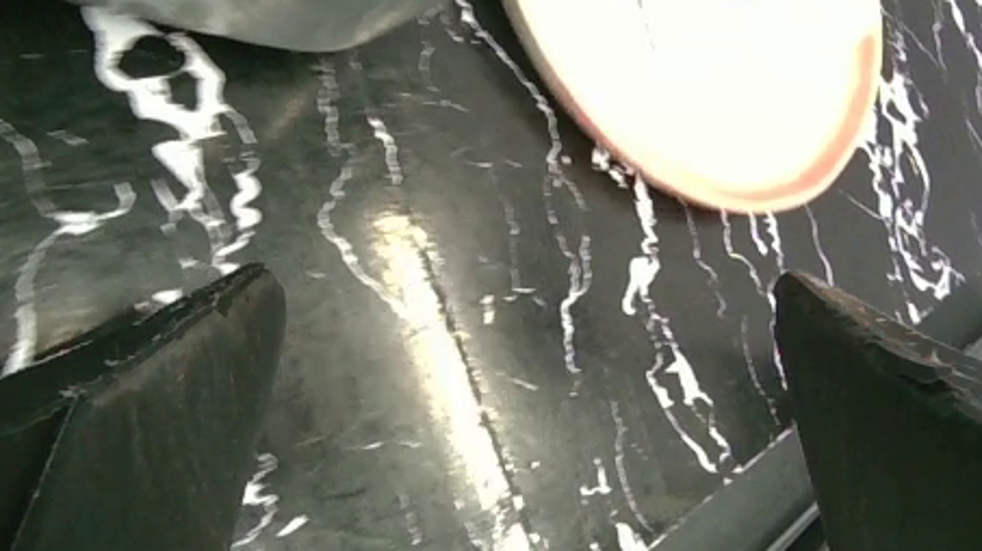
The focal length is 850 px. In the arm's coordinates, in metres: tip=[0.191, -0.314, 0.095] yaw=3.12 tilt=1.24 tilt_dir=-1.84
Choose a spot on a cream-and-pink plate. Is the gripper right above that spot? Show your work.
Cream-and-pink plate: at (735, 96)
Going straight down, the gripper lands at: (333, 343)
Error right in the image ≈ 0.156 m
Error up in the image ≈ 0.108 m
Image right, in the arm's axes = (cos(yaw), sin(yaw)) = (cos(3.12), sin(3.12)) = (-1.000, 0.022)
Image up, in the arm's axes = (-sin(yaw), cos(yaw)) = (-0.022, -1.000)
Move = error right · image right + error up · image up = 0.156 · (-1.000, 0.022) + 0.108 · (-0.022, -1.000) = (-0.158, -0.105) m
Goal = tip + move = (0.191, -0.314) + (-0.158, -0.105) = (0.033, -0.419) m
Distance to move = √((-0.158)² + (-0.105)²) = 0.190 m
Lined up (within 0.02 m)? 0.190 ≥ 0.02, so no
